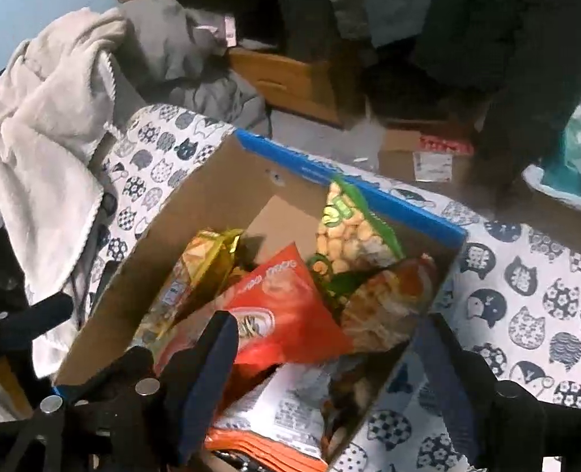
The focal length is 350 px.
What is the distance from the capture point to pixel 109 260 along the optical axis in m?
0.46

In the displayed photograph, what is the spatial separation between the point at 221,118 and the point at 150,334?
0.71 meters

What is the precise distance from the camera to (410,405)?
25.8cm

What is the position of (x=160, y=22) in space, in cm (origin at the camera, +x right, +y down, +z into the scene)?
(-30.8, -47.7, 64.7)

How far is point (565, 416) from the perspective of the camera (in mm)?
57

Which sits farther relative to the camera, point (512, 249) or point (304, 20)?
point (304, 20)

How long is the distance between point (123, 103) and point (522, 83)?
0.59 meters

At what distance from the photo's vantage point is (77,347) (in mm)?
266

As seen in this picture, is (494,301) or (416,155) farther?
(416,155)

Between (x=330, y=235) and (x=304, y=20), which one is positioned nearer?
(x=330, y=235)

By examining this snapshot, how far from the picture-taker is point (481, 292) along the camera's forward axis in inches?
11.00

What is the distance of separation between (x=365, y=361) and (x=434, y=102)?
629 millimetres

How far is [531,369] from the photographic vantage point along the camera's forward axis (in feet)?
0.80

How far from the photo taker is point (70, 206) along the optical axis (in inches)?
16.95

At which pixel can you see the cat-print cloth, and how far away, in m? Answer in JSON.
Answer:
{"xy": [539, 297], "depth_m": 0.262}

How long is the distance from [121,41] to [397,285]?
2.332ft

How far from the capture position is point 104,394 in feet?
0.41

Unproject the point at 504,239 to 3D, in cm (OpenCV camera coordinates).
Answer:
(20.3, 0.4, 28.8)
